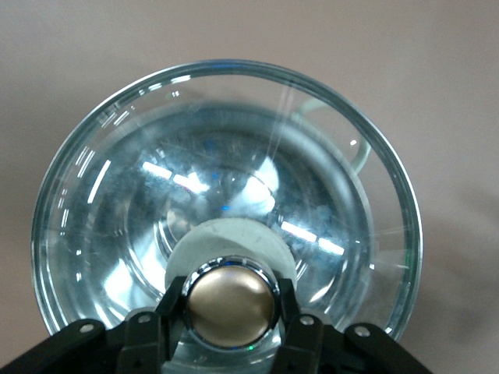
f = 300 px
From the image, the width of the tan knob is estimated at 42 mm.
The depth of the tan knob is 150 mm.
